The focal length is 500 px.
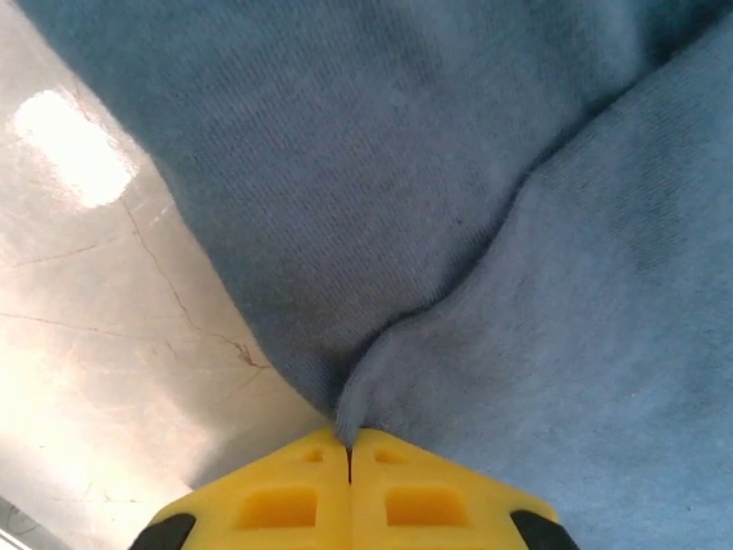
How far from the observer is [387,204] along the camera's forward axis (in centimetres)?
7.6

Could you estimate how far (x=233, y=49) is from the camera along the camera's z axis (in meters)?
0.064

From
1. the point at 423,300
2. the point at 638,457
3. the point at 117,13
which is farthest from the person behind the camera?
the point at 638,457

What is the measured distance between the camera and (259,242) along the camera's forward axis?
0.076 meters

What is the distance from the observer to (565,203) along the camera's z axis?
0.266 feet

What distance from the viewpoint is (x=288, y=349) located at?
0.279 feet

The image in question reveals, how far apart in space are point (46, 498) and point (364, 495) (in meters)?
0.068

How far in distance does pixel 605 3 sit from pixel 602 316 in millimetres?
50

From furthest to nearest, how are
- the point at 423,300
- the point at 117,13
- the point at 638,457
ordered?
the point at 638,457 → the point at 423,300 → the point at 117,13

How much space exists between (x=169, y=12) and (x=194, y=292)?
0.137ft

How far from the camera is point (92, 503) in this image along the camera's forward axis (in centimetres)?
9.7

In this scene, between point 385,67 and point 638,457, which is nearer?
point 385,67

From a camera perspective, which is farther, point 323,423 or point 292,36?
point 323,423

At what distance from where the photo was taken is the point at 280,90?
67 mm

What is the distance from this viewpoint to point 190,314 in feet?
0.275

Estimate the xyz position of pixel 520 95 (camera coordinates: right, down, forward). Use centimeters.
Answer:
(2.3, -2.7, 7.5)

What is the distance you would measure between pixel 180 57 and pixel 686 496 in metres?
0.132

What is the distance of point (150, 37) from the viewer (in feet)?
0.204

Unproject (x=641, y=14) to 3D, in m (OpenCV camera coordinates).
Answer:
(0.040, -0.038, 0.073)

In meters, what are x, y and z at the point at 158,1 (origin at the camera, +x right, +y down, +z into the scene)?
(-0.026, -0.034, 0.061)

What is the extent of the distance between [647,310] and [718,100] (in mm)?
36

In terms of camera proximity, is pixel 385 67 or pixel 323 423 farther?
pixel 323 423

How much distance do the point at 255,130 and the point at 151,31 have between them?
17 mm
